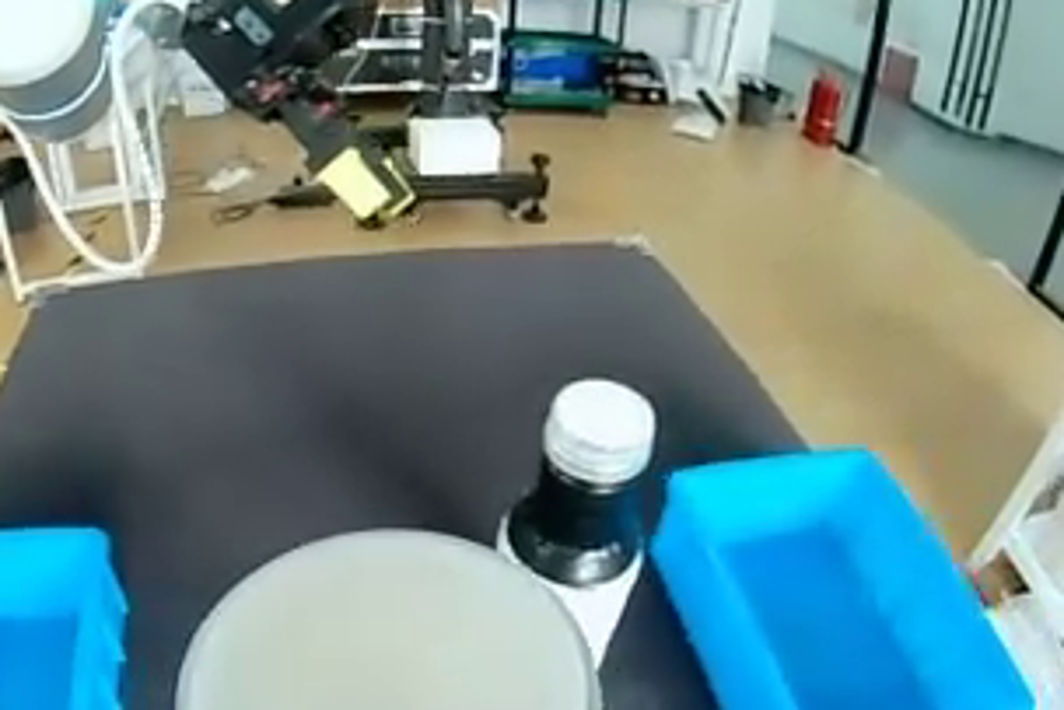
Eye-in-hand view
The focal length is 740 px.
distance camera to the bottle at (582, 533)	290 mm
the cap at (596, 424) width, estimated	40 mm
3D distance between the cap at (596, 424) and the bottle at (582, 533)	48 mm
